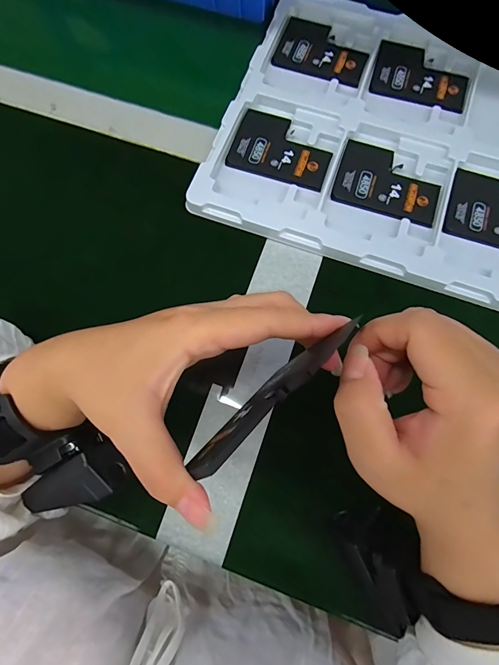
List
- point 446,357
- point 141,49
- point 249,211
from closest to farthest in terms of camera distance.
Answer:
point 446,357, point 249,211, point 141,49

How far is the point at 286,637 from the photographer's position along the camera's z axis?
0.685 ft

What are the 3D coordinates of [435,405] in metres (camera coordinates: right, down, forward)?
(0.074, 0.029, 0.142)

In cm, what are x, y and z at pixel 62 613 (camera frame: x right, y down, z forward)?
(-9.5, 14.4, 18.2)

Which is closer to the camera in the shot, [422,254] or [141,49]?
[422,254]

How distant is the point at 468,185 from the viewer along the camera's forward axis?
1.054ft

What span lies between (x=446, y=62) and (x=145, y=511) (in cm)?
50.3

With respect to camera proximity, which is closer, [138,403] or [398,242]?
[138,403]

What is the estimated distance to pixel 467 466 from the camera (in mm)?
143

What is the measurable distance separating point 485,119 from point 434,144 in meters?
0.06

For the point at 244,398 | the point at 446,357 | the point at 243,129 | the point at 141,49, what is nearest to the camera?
the point at 446,357

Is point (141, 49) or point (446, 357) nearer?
point (446, 357)

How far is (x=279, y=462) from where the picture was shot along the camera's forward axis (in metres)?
0.27

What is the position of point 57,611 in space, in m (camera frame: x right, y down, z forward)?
(-0.098, 0.143, 0.183)

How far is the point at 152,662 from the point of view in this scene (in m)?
0.19

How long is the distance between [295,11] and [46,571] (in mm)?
539

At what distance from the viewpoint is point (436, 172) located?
0.33 meters

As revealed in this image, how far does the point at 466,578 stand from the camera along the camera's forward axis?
16.9 centimetres

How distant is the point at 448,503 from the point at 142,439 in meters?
0.13

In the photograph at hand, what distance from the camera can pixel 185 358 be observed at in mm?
165

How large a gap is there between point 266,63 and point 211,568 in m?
0.48

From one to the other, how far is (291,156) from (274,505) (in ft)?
0.98

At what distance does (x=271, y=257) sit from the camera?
311 mm
